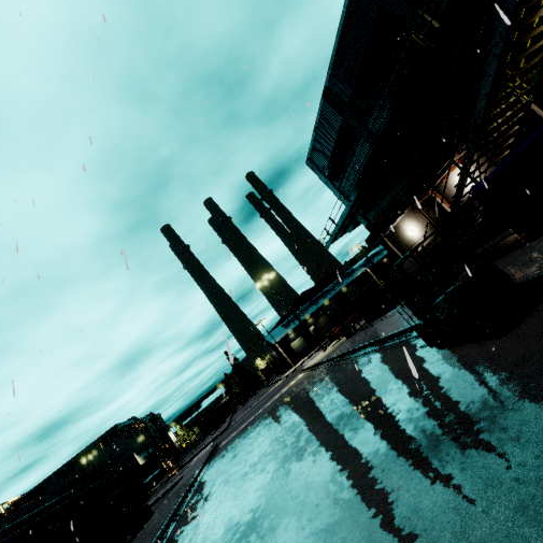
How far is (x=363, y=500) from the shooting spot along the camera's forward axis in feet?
15.5

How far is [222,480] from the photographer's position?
15.1m

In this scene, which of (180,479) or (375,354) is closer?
(375,354)

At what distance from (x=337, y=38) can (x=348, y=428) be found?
74.3 ft

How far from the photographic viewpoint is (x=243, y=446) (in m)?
19.5

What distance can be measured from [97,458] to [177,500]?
76627 millimetres

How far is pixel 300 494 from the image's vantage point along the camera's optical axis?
673cm

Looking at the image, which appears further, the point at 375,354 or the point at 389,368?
the point at 375,354

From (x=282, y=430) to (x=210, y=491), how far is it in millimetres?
3986

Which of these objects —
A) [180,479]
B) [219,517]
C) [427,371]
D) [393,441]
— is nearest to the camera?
[393,441]

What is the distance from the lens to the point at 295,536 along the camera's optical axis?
5364 mm

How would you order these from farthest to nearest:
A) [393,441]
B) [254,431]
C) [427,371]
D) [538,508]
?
[254,431] → [427,371] → [393,441] → [538,508]

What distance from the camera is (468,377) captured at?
220 inches

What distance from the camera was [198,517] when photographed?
1194 cm

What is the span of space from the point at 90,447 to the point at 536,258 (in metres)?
94.4

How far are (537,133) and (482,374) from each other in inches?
254

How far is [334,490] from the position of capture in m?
5.69

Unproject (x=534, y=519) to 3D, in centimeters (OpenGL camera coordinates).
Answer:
(205, -193, -258)

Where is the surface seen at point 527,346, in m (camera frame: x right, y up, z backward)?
(3.87, -1.13, -5.01)

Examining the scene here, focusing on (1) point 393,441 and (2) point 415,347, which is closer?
(1) point 393,441

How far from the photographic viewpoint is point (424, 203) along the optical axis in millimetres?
23803

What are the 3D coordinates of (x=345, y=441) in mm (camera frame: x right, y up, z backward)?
(1642, -3703, -7427)

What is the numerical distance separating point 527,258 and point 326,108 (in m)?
22.0
